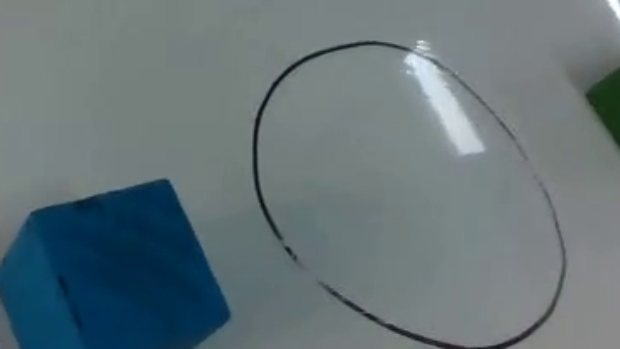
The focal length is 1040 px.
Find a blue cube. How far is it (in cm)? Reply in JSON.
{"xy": [107, 287], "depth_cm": 30.1}
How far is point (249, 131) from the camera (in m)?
0.421
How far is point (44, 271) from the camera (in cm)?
30.4
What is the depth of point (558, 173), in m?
0.474
